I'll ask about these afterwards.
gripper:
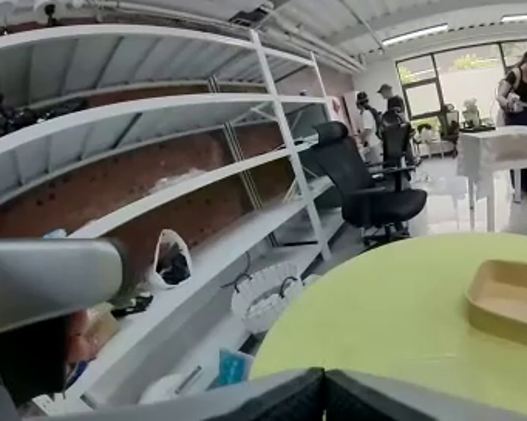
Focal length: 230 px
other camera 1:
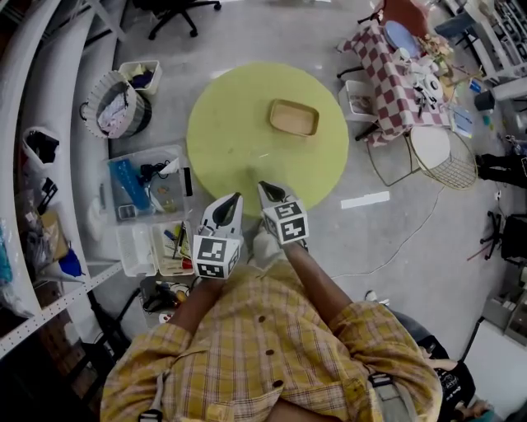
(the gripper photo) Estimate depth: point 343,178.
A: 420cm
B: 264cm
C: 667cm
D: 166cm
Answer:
D: 166cm
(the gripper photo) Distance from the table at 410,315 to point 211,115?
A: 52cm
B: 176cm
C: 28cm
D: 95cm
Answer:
B: 176cm
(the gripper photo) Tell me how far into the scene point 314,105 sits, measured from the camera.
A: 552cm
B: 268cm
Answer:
B: 268cm
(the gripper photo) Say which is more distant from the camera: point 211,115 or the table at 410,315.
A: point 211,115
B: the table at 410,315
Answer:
A: point 211,115
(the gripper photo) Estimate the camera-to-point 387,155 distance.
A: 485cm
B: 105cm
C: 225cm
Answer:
C: 225cm
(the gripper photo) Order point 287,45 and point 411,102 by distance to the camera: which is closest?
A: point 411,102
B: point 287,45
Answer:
B: point 287,45
